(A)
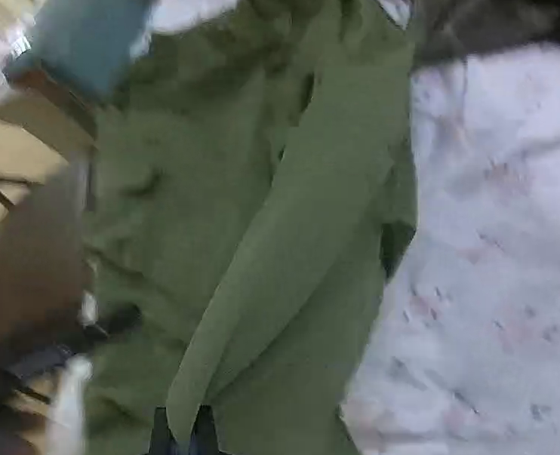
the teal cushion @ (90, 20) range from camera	69.8 cm
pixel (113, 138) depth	60.4 cm
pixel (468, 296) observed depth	40.0 cm
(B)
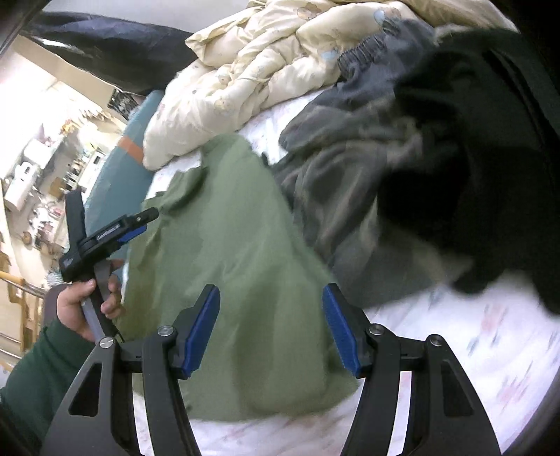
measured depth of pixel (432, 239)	13.5 cm
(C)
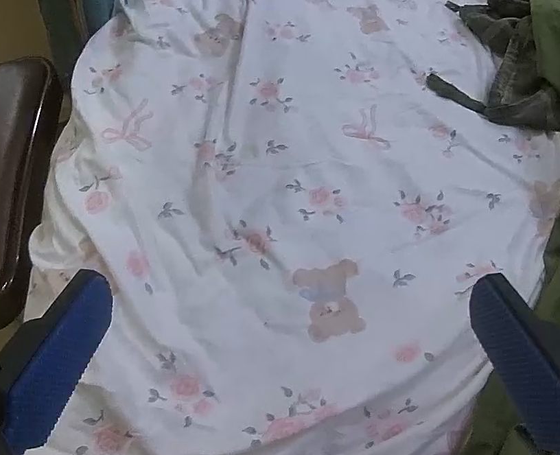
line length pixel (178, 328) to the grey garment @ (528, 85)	46.8 cm
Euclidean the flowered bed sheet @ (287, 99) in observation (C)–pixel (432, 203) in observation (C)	17.8 cm
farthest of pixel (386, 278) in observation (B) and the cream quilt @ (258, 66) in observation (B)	The cream quilt @ (258, 66) in observation (B)
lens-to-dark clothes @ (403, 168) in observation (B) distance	12.8 cm
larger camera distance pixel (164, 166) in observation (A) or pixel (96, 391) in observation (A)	Pixel (164, 166) in observation (A)
